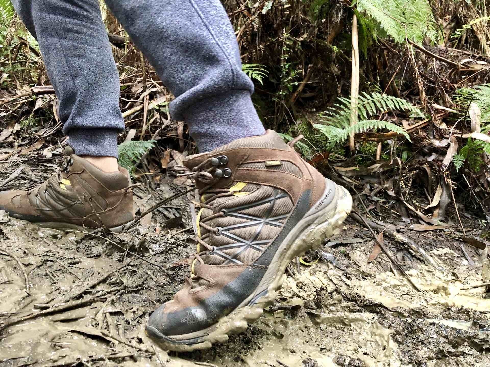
what is distance of the ribbed pant cuff near (223, 120) to the camera
[cm] -> 48.6 centimeters.
Estimate the real-world distance between the boot toe cap near (177, 321) and the brown hiking boot near (246, 238). [cm] -> 12.5 centimeters.
Let me know the depth of the boot sole near (269, 280). [cm] -> 49.9 centimeters.
is the camera less than 100 centimeters away from the boot toe cap near (177, 321) -> Yes.
What's the range from the camera to the brown hiking boot near (246, 238) (cm)? -> 51.0 centimeters.
Could you estimate how far the surface at (442, 237) is from the camera (cm)? -> 76.4 centimeters.
How far is the surface at (61, 189) from where the picture was taken (cm)? -> 67.2 centimeters.
What's the camera depth reading for the surface at (195, 52) (cm)? -> 44.7 centimeters.
